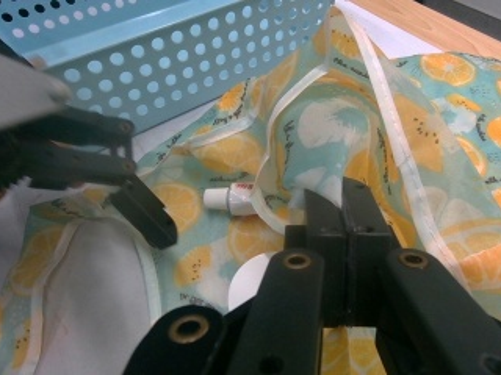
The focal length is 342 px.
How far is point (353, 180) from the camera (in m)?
0.115
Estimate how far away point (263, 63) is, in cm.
31.1
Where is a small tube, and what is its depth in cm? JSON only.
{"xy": [230, 197], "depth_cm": 21.8}
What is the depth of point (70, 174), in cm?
16.0
